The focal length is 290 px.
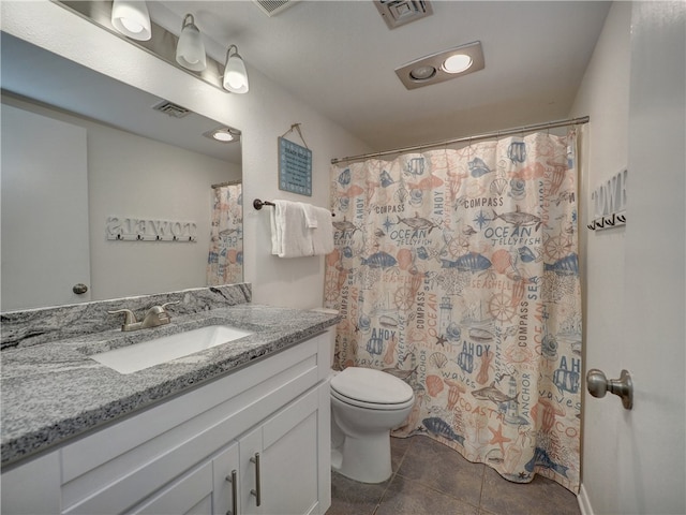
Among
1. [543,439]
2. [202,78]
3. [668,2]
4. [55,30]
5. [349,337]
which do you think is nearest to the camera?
[668,2]

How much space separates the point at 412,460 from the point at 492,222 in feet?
4.73

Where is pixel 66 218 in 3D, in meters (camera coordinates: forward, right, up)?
(0.95, -0.92, 0.13)

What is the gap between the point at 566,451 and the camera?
1.48 meters

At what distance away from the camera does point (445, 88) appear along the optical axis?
178 cm

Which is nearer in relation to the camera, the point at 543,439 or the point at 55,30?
the point at 55,30

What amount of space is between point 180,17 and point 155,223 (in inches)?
35.0

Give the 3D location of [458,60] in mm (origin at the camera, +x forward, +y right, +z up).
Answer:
(1511, 609, 1040)

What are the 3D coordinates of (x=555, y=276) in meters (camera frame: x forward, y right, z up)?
(1.54, 1.14, -0.10)

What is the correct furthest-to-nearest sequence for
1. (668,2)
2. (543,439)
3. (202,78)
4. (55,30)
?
(543,439), (202,78), (55,30), (668,2)

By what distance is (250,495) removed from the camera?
2.83 ft

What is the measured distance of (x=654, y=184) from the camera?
46 centimetres

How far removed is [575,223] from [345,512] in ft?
5.90

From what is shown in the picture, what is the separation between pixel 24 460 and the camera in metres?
0.47

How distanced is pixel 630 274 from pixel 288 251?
142cm

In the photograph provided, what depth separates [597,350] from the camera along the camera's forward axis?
1.26 meters

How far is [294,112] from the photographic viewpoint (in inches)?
73.3

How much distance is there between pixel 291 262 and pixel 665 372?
5.48 feet

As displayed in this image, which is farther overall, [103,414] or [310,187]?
[310,187]

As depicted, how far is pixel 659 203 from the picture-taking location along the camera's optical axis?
44 centimetres

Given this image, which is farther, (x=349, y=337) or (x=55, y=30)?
(x=349, y=337)

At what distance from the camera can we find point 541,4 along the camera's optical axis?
117 cm

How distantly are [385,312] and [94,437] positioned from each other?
5.30 ft
